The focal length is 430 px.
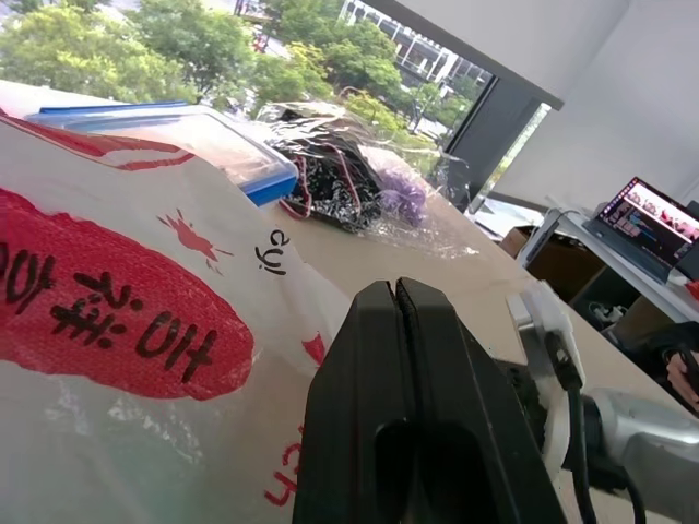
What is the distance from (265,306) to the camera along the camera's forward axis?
10.9cm

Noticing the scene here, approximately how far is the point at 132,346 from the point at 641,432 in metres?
0.280

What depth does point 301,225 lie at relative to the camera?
0.444 m

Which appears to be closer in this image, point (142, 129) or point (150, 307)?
point (150, 307)

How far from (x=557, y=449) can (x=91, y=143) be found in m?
0.240

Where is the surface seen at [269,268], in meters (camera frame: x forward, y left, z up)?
(0.126, 0.023, -0.001)

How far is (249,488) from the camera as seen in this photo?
75mm

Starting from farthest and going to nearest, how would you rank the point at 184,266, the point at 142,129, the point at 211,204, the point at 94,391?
the point at 142,129 → the point at 211,204 → the point at 184,266 → the point at 94,391

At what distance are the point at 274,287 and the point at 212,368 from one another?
0.133ft

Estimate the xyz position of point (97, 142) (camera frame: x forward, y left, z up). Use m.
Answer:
(0.117, 0.069, 0.034)

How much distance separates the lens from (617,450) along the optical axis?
245mm

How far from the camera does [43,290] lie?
0.241 ft

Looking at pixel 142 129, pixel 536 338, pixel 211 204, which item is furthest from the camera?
pixel 142 129

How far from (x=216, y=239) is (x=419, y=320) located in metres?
0.070

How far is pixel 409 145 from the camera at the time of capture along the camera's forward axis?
603mm

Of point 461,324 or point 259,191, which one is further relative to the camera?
point 259,191

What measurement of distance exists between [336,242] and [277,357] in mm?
354

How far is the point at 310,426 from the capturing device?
61mm

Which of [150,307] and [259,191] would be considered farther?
[259,191]

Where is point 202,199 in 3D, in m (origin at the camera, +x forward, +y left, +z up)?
(0.135, 0.046, 0.021)

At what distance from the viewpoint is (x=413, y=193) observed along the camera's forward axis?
1.857 ft

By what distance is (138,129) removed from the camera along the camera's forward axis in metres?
0.329

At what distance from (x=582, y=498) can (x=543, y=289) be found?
11.2cm
